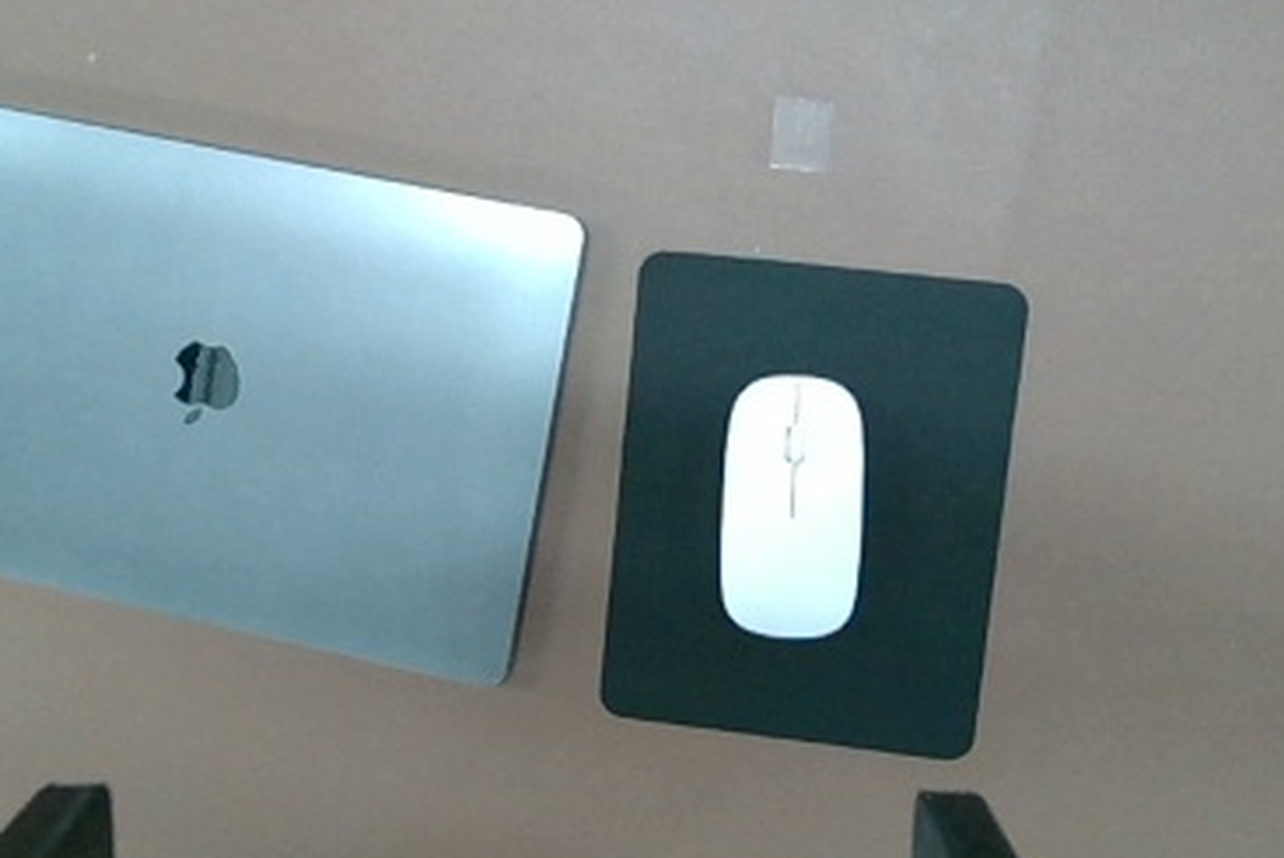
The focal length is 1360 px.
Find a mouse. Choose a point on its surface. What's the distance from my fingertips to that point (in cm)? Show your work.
Where the fingertips would meet: pixel (517, 822), depth ~ 16.4 cm
Mouse: pixel (792, 509), depth ~ 57.2 cm
Ahead = object depth - fingertip depth = 57.2 - 16.4 = 40.8 cm
Right of the fingertips ~ 9.0 cm
Down from the fingertips ~ 2.2 cm
Total distance = sqrt(ahead**2 + right**2 + down**2) = sqrt(40.8**2 + 9.0**2 + 2.2**2) = 41.8 cm
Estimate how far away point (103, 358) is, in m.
0.61
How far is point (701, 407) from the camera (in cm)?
58.5
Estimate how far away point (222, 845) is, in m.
0.63
